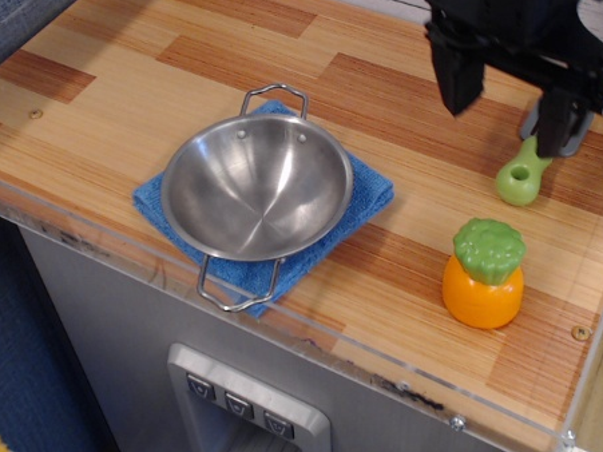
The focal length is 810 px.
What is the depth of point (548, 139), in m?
0.39
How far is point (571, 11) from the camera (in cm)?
38.0
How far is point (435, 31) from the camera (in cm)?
40.6
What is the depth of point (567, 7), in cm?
38.0
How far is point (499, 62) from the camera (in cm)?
39.6
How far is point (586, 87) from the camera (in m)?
0.37
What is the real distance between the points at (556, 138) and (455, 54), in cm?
6.4
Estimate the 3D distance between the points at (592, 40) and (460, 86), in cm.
7.9
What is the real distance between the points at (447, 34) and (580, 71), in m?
0.07
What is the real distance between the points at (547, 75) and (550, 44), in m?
0.02
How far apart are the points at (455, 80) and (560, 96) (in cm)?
6.5
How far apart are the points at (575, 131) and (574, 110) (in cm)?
4.3
